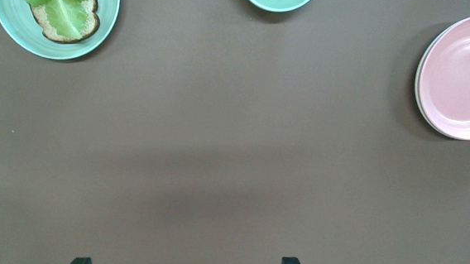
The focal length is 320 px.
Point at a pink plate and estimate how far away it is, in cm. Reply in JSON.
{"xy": [449, 78], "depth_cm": 52.5}
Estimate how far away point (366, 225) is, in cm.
57.8
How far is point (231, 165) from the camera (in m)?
0.56
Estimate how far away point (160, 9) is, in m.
0.51
